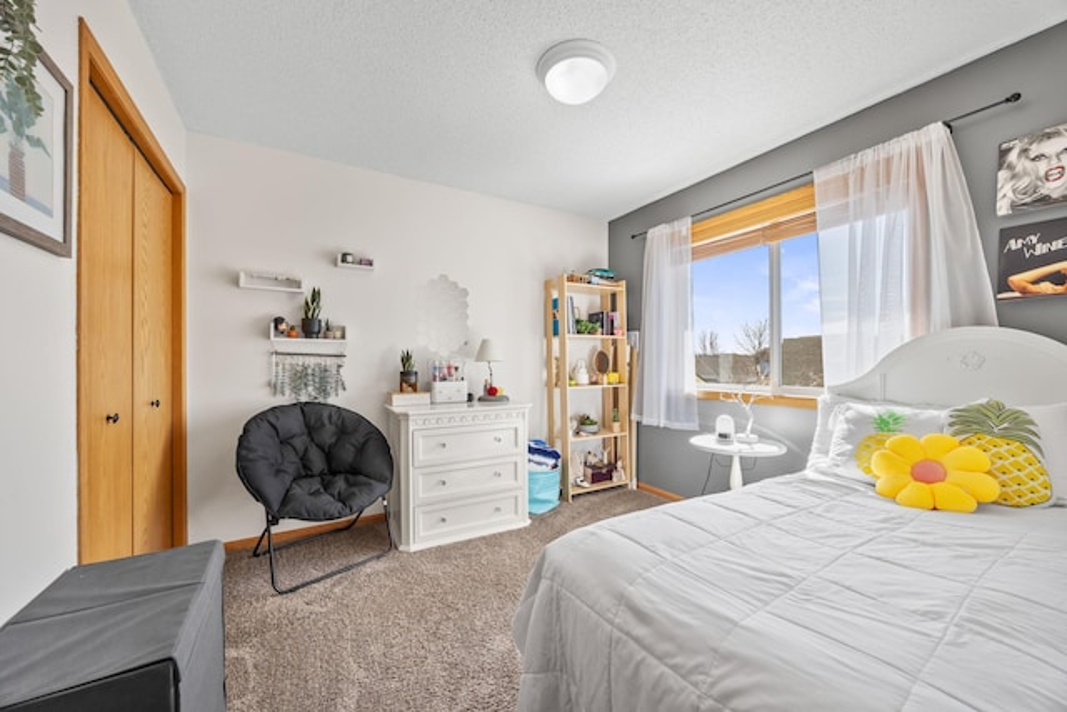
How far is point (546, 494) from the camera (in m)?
3.182
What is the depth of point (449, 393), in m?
3.021
